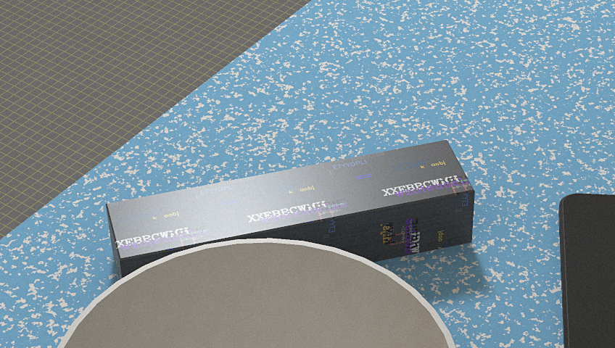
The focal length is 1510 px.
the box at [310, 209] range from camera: 766 mm
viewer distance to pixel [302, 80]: 913 mm
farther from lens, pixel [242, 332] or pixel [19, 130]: Pixel [19, 130]
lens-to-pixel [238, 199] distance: 774 mm
